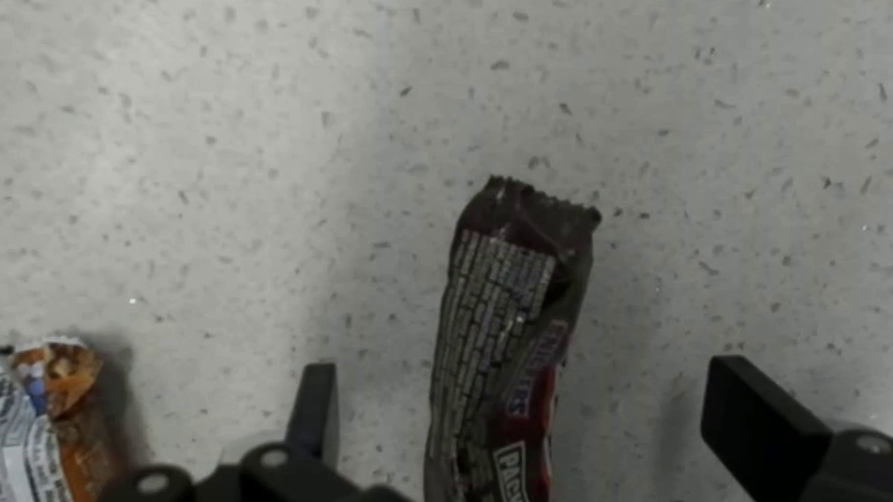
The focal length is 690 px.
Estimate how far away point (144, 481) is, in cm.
10.7
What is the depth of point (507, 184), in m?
0.15
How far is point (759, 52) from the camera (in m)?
0.15
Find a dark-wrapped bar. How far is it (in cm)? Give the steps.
Location: (498, 348)
Edge pixels: (435, 349), (558, 370)
Apparent span = sqrt((558 - 435)**2 + (370 - 349)**2) = 125 px
True span ~ 2.7 cm
Depth = focal length * true span / apparent span = 690 * 2.7 / 125 = 14.9 cm
